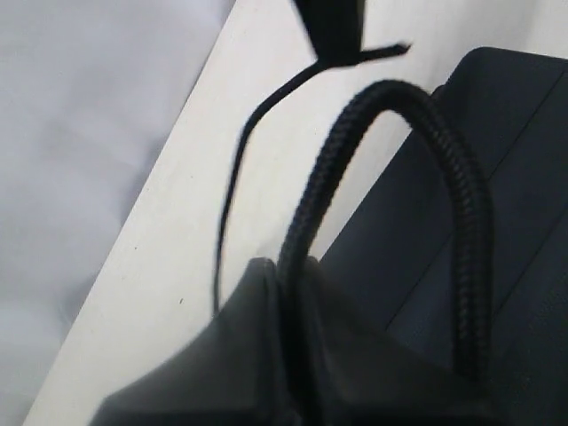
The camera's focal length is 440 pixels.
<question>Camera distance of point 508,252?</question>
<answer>21.4 cm</answer>
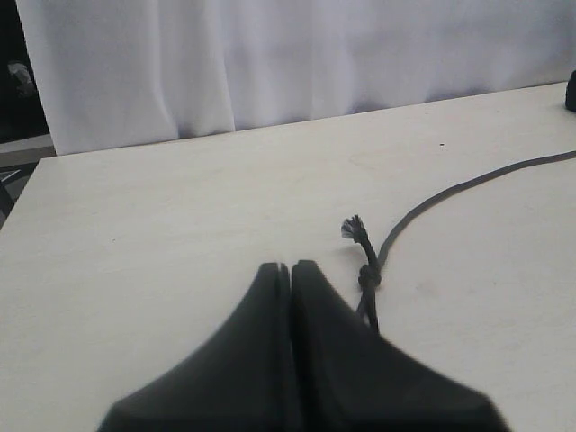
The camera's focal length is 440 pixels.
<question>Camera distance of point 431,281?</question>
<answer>38.1 cm</answer>
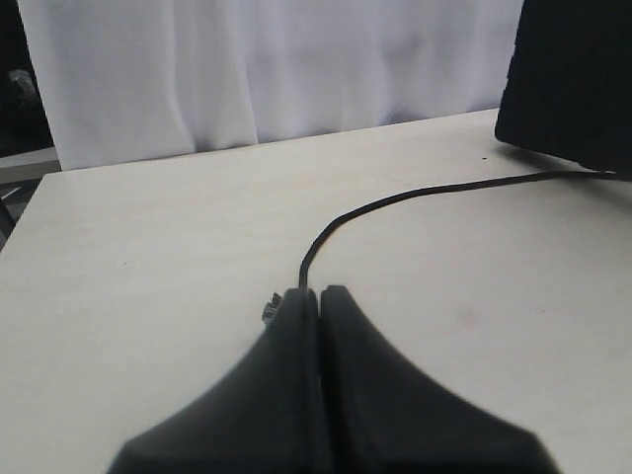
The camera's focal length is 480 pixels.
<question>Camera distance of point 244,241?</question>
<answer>48.0 cm</answer>
